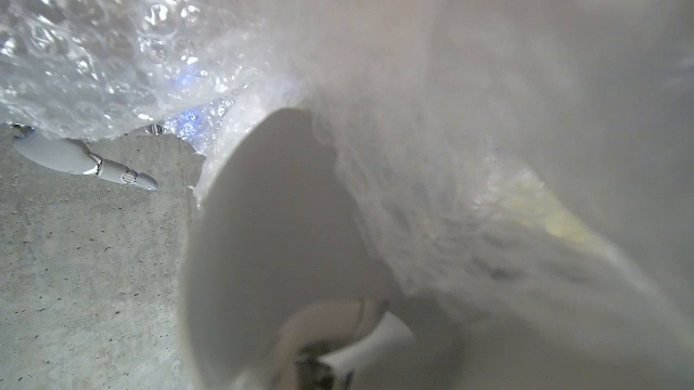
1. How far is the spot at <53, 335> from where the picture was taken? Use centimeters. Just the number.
60.8
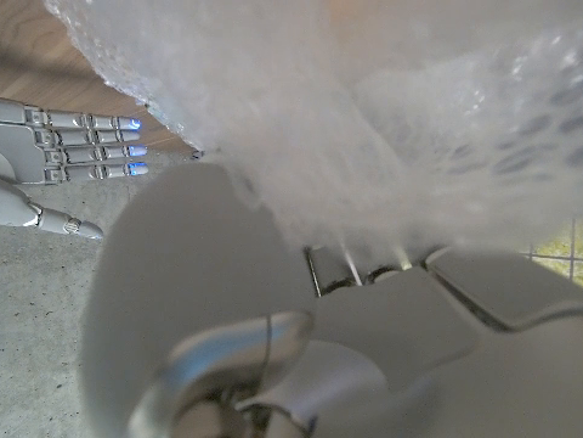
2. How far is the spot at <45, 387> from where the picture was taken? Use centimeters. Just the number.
70.5
